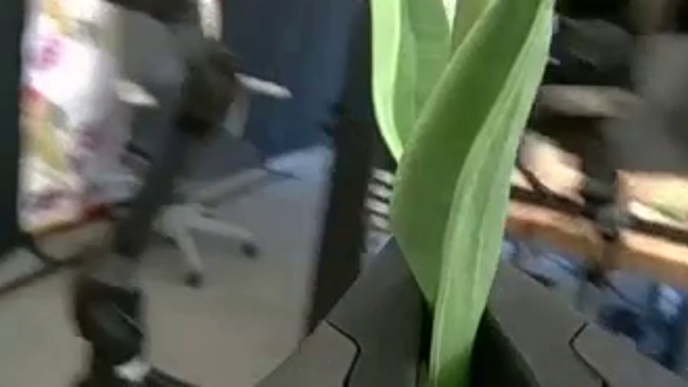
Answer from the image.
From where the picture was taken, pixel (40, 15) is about 98 inches away.
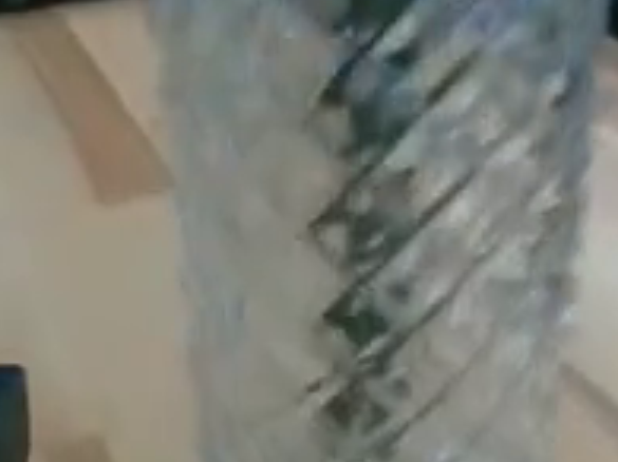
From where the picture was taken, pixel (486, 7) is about 4 inches away.
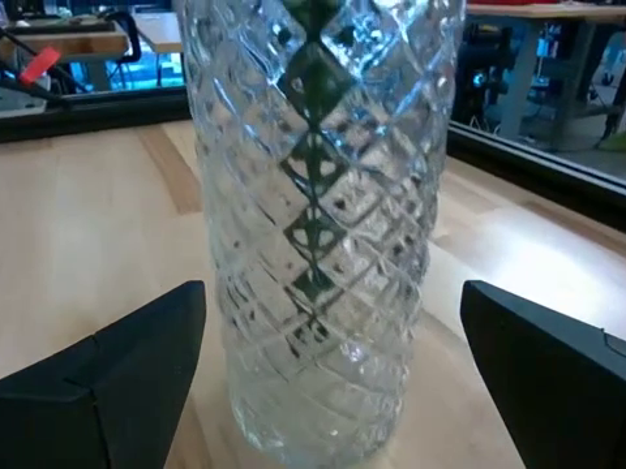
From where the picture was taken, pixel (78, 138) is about 14 inches away.
